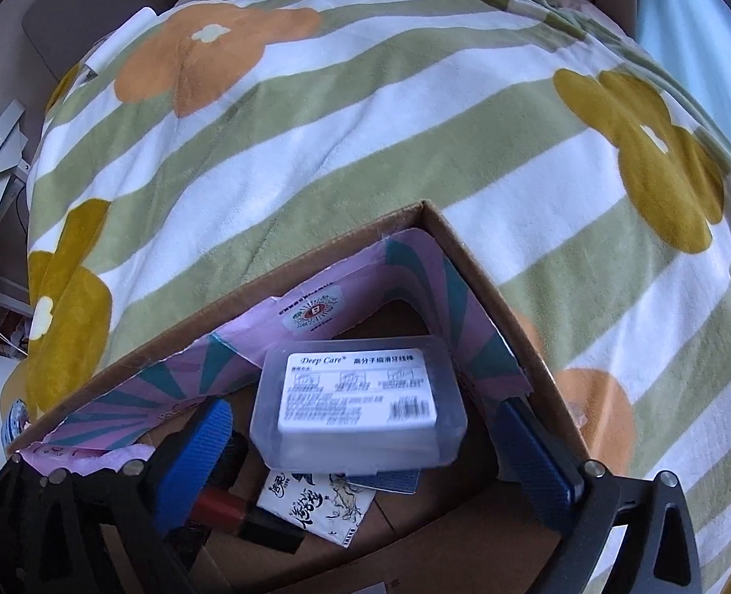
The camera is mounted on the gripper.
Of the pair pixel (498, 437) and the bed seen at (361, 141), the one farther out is the bed seen at (361, 141).
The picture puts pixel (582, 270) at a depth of 177mm.
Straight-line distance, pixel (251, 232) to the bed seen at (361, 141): 106mm.
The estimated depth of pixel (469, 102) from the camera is 217mm.
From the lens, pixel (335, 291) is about 132mm away.
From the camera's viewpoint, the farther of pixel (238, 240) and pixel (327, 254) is pixel (238, 240).
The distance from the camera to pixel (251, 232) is 209mm.
